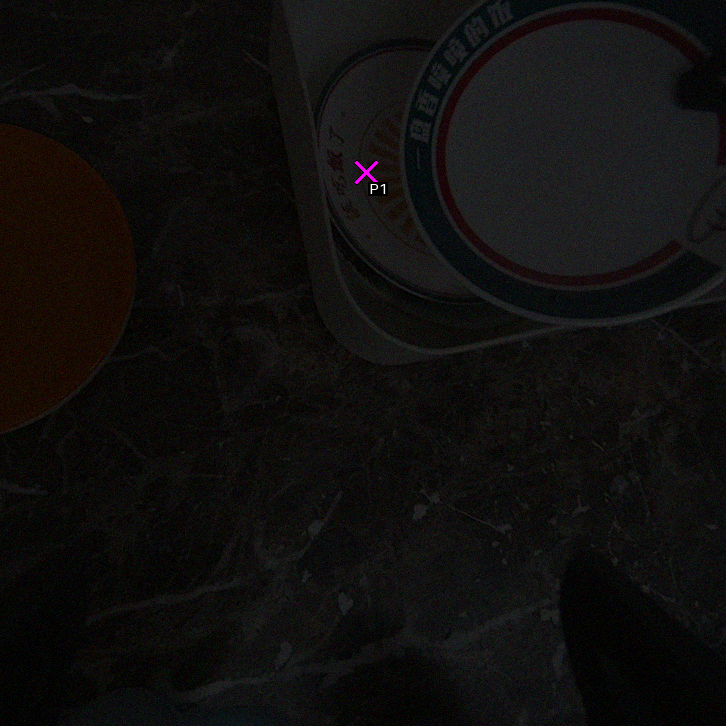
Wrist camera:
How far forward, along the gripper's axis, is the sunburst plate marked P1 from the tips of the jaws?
252 millimeters

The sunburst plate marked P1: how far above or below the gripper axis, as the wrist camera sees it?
up 19 millimeters

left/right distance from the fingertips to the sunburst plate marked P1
right 33 millimeters

